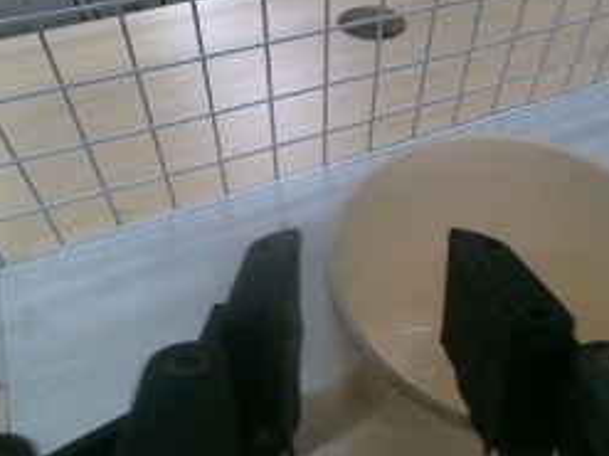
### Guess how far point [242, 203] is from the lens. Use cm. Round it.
about 25 cm

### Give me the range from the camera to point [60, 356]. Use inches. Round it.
about 8 in

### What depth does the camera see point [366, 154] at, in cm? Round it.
about 27 cm

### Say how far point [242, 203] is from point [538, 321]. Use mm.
about 192 mm

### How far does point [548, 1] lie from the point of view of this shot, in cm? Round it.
about 42 cm

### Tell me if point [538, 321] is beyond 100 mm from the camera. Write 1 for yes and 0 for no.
0

